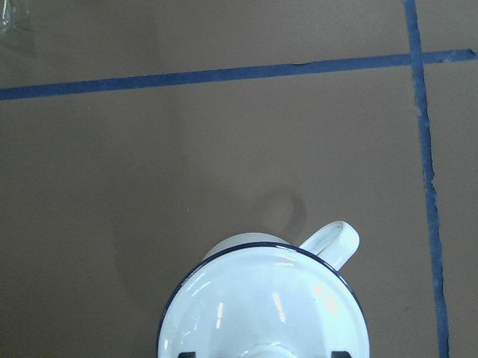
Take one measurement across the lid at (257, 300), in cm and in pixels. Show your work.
Physical span ≈ 9.5 cm
Opposite edges: (169, 300), (355, 300)
Span in pixels = 355 − 169 = 186 px
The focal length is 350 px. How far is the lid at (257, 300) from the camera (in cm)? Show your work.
Depth = focal length × physical span / span in pixels = 350 × 9.5 / 186 = 17.9 cm
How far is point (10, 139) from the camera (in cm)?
27.6
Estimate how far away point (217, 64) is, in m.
0.281
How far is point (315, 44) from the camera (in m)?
0.282
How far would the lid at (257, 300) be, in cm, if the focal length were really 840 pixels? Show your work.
Depth = focal length × physical span / span in pixels = 840 × 9.5 / 186 = 42.9 cm
